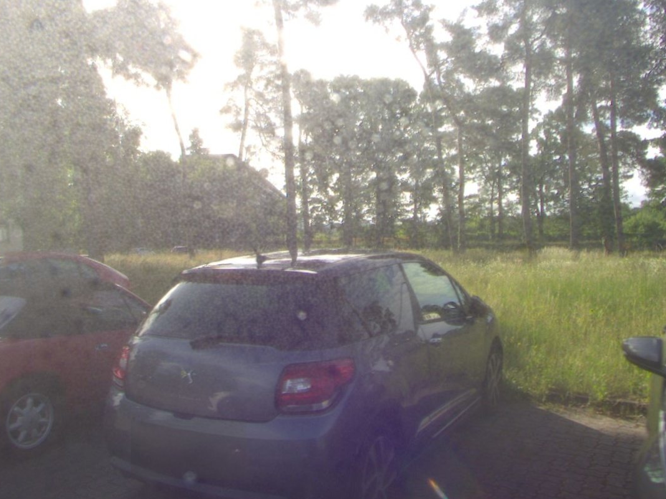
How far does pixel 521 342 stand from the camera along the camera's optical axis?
23.6 feet

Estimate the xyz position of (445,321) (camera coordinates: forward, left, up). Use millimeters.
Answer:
(4245, -758, -471)

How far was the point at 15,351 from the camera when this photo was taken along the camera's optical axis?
4.21m

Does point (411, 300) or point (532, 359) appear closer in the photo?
point (411, 300)

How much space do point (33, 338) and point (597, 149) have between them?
177 ft

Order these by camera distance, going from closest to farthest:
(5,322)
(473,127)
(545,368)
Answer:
(5,322)
(545,368)
(473,127)

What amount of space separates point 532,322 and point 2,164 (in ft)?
38.9

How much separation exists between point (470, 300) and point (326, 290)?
214cm

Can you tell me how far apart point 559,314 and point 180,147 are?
126 feet

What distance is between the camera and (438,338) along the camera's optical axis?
12.9 ft

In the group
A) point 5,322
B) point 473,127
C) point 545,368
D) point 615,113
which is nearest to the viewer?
point 5,322

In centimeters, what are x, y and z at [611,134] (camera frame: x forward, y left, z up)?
(5007, -2166, 865)

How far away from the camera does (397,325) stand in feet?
12.1

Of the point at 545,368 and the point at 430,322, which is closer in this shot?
the point at 430,322

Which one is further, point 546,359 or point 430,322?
point 546,359

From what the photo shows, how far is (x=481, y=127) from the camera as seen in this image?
183 ft

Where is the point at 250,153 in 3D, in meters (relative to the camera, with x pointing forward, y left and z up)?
(59.48, 8.18, 9.04)

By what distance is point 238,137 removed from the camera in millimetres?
62182

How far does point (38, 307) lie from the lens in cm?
464

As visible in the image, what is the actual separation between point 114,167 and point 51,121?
6.75 feet

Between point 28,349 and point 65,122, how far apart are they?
13.0 meters

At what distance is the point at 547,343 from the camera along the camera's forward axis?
697 centimetres

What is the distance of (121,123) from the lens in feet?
52.9
